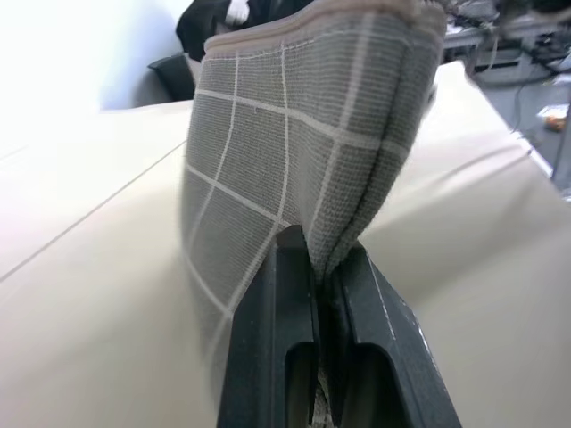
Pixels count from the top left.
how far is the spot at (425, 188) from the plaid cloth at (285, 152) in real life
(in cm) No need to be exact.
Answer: 19 cm
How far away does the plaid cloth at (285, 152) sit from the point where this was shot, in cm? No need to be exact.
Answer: 11 cm
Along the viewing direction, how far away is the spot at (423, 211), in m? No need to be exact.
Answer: 0.24 m
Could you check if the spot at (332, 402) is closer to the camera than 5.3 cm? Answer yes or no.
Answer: no
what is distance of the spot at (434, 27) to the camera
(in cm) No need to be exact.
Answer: 6 cm
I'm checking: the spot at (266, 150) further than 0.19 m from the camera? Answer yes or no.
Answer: no
